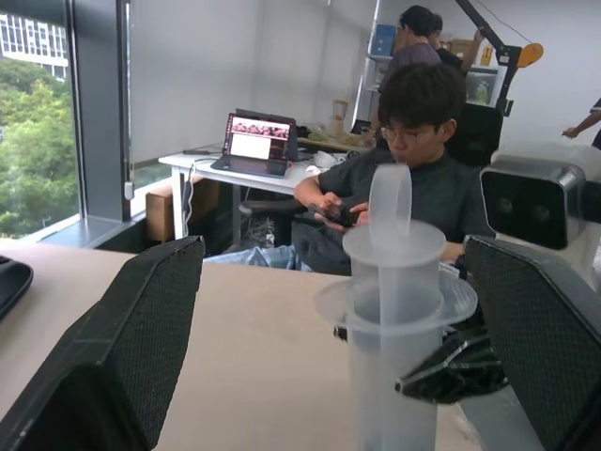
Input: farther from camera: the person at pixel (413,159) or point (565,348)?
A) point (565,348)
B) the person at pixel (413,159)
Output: B)
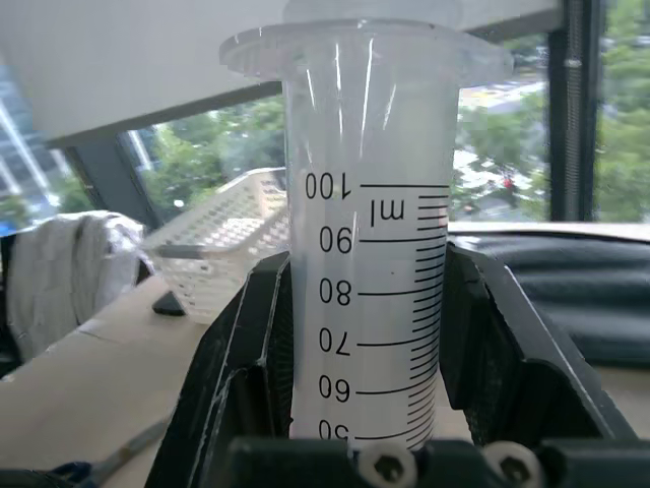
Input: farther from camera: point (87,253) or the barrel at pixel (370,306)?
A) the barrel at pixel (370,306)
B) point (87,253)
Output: B)
